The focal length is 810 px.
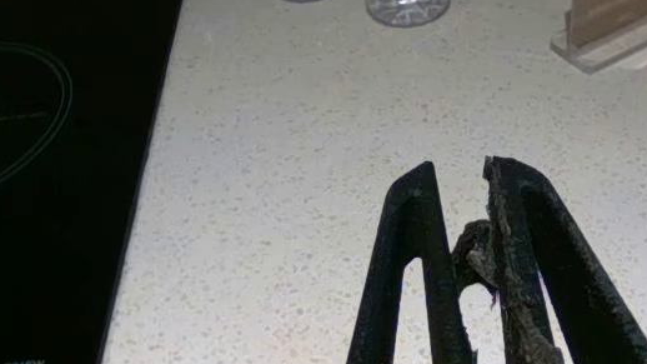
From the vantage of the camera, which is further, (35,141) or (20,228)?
(35,141)

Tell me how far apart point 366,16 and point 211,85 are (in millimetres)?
130

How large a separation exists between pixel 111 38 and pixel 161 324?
0.281 metres

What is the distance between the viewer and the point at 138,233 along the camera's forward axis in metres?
0.489

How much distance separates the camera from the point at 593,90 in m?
0.521

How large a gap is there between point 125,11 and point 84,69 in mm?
75

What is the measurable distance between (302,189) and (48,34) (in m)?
0.277

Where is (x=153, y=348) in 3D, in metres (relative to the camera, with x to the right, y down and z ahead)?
(-0.087, 0.086, 0.427)

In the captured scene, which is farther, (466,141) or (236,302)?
(466,141)

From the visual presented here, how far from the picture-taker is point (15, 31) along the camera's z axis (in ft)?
2.162

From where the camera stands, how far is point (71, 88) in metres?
0.597

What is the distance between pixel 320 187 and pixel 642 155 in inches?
7.71

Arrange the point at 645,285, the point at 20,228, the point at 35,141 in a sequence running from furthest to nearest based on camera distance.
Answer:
the point at 35,141, the point at 20,228, the point at 645,285

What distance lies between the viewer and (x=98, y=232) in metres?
0.490

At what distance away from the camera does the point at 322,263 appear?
1.478ft

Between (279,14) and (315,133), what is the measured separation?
0.150 m

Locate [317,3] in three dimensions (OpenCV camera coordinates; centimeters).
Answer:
(-0.3, -13.9, 64.6)

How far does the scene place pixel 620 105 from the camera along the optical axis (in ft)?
1.663

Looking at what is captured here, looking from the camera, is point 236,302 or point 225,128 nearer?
point 236,302

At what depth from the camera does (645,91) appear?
51.3 cm

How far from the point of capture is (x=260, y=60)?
1.964 feet

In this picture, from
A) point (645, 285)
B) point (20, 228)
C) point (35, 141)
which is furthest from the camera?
point (35, 141)

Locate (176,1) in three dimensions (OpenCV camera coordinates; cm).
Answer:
(-11.4, -14.1, 66.4)
